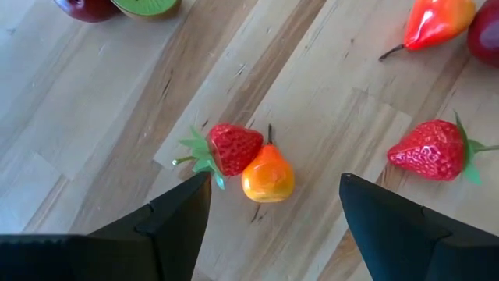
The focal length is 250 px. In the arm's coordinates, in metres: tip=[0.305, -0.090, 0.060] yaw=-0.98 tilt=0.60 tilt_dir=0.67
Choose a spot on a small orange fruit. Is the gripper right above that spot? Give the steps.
Small orange fruit: pixel (267, 179)
Spot straight below the gripper: (273, 190)
Offset right in the image ≈ -0.002 m
Offset up in the image ≈ 0.005 m
Image right, in the arm's axes = (cos(yaw), sin(yaw)) = (cos(-0.98), sin(-0.98)) = (0.557, -0.830)
Image up, in the arm's axes = (-sin(yaw), cos(yaw)) = (0.830, 0.557)
Move = offset right × image right + offset up × image up = -0.002 × (0.557, -0.830) + 0.005 × (0.830, 0.557) = (0.003, 0.004) m
Goal = tip + move = (0.305, -0.090) + (0.003, 0.004) = (0.308, -0.086) m
Length of the move = √(0.003² + 0.004²) = 0.005 m
Lined up (within 0.02 m)? 0.005 < 0.02, so yes
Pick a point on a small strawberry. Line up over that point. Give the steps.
Small strawberry: pixel (435, 151)
Spot straight below the gripper: (273, 190)
Offset right in the image ≈ 0.081 m
Offset up in the image ≈ 0.017 m
Image right, in the arm's axes = (cos(yaw), sin(yaw)) = (cos(-0.98), sin(-0.98)) = (0.557, -0.830)
Image up, in the arm's axes = (-sin(yaw), cos(yaw)) = (0.830, 0.557)
Move = offset right × image right + offset up × image up = 0.081 × (0.557, -0.830) + 0.017 × (0.830, 0.557) = (0.059, -0.058) m
Goal = tip + move = (0.305, -0.090) + (0.059, -0.058) = (0.364, -0.148) m
Length of the move = √(0.059² + (-0.058)²) = 0.083 m
Lined up before moving (within 0.02 m)? 0.083 ≥ 0.02, so no
